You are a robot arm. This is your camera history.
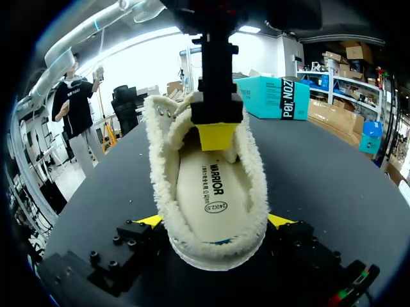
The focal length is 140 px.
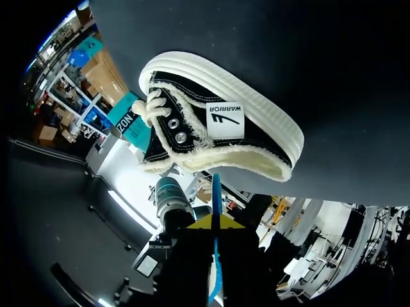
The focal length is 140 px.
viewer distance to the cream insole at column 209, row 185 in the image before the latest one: 97 millimeters
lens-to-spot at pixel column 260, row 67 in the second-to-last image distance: 2479 millimeters
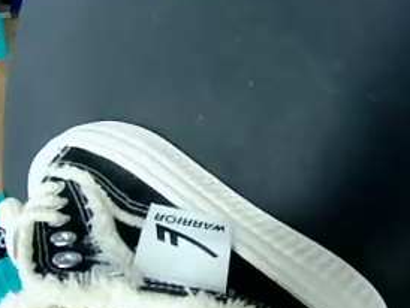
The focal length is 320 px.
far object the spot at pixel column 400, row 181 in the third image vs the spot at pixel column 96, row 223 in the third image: The spot at pixel column 96, row 223 in the third image
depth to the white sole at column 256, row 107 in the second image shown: 119 millimeters
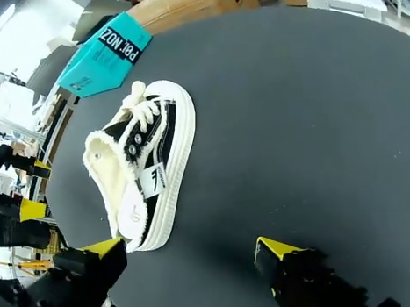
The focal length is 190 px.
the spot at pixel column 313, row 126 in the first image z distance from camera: 366 millimeters
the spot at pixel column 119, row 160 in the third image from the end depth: 2751 millimeters
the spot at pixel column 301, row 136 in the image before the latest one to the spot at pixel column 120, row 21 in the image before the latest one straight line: 148 millimeters
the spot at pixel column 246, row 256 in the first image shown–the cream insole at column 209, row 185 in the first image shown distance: 56 millimeters
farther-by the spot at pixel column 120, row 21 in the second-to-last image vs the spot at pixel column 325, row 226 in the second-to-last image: 73 millimeters
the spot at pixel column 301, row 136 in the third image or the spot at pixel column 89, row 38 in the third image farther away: The spot at pixel column 89, row 38 in the third image
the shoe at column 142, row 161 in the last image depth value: 203 millimeters
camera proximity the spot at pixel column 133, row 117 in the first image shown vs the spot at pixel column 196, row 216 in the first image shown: The spot at pixel column 196, row 216 in the first image shown
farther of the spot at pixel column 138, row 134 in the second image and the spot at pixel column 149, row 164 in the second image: The spot at pixel column 138, row 134 in the second image
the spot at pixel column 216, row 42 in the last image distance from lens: 335 millimeters
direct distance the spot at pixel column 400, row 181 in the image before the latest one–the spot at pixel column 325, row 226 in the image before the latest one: 39 millimeters
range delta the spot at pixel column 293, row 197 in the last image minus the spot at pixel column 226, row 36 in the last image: -153 millimeters
